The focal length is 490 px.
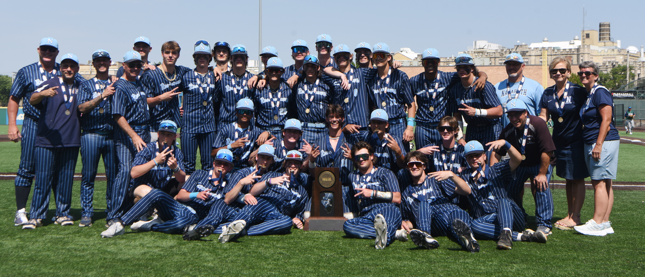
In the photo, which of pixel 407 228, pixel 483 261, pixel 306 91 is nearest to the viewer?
pixel 483 261

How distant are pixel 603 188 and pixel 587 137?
64cm

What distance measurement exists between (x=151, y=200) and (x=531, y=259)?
408 centimetres

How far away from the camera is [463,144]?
19.9 ft

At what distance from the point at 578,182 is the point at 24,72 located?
23.1 feet

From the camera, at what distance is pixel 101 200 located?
8.09m

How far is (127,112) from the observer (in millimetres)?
6270

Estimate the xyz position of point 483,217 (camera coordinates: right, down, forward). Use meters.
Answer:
(1.85, 0.90, 5.61)

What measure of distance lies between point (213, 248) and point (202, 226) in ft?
1.44

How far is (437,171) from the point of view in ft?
19.9

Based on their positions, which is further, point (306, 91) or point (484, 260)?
point (306, 91)

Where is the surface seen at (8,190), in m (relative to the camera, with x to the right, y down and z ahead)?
(-5.60, 0.92, 8.73)

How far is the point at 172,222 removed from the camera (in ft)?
18.6

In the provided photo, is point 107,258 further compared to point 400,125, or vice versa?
point 400,125

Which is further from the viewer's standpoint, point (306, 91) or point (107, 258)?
point (306, 91)

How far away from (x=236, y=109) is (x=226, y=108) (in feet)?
1.36

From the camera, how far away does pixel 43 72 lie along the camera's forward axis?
20.1 feet

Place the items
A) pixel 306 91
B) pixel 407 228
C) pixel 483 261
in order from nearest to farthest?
pixel 483 261, pixel 407 228, pixel 306 91

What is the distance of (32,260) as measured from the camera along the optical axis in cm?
456

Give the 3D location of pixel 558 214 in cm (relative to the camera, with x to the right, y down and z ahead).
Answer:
(342, 111, 710)

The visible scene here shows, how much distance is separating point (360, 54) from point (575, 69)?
68.7 m

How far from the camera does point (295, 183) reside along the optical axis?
20.1 ft

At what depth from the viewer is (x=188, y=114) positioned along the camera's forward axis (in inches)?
267
